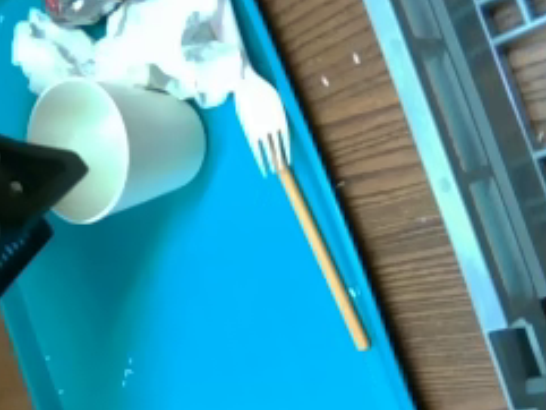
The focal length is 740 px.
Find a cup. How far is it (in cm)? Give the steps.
Position in the image: (132, 130)
Edges: (96, 82), (142, 203)
Size in pixels = √((142 − 96)² + (203 − 82)²) = 129 px
Physical size ≈ 6.7 cm
Depth = focal length × physical size ÷ size in pixels = 740 × 6.7 ÷ 129 = 38.4 cm
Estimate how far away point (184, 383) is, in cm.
48.2
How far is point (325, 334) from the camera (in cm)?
41.0
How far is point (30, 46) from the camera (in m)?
0.482
